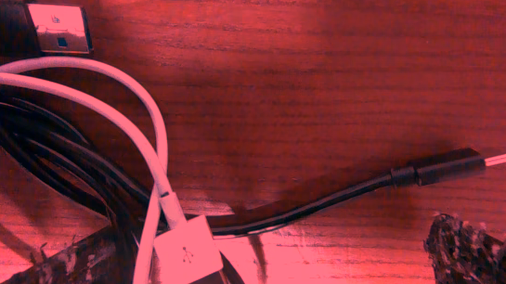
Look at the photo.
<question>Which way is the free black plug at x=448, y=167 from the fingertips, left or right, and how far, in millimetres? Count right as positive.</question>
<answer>+55</answer>
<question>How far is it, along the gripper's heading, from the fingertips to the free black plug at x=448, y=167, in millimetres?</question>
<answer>9</answer>
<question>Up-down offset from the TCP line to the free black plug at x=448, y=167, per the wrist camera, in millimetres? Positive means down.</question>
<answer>-26</answer>
